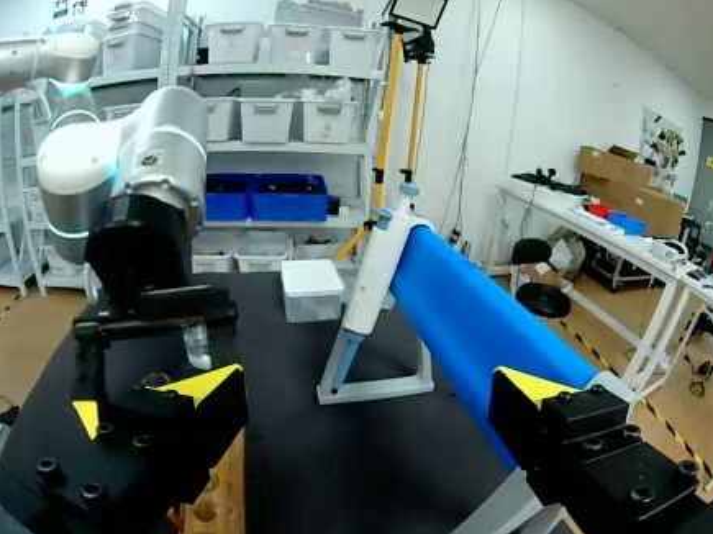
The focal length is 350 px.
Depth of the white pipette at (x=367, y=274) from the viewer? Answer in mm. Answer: Roughly 310 mm from the viewpoint.
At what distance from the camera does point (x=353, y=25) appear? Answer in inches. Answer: That's 75.7 in.
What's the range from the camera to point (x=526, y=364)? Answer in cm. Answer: I'd estimate 15.6 cm.
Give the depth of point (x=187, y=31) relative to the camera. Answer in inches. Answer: Depth: 58.9 in.
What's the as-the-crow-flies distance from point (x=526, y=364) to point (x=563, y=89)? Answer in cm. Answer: About 326.8 cm, straight-line.
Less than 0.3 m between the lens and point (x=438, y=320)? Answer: yes
